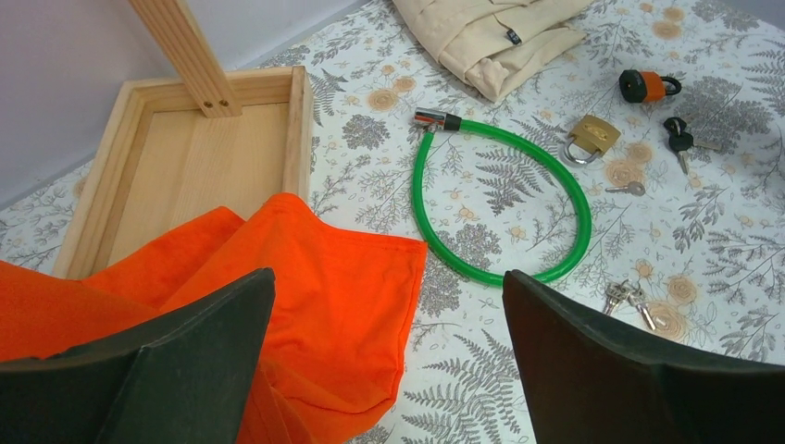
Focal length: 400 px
I need to center on the orange cloth at (347,272). Shift left or right? Reply in plain English.
Left.
How far in front of the tool tip does the key at (633,189) sit along the tool axis, ignoring sideways offset? Reply in plain English.
Roughly 24.3 centimeters.
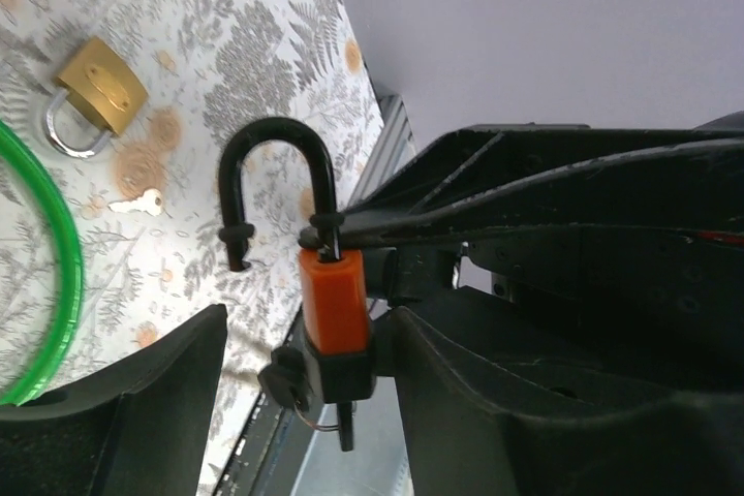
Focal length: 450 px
I need to center on the brass padlock at (97,82). Shift left or right? Reply in plain English.
Left.
How far in front of the tool tip does the brass padlock at (97,82) sit along the tool axis, ignoring sideways offset? Reply in plain English.
Roughly 16.8 centimeters.
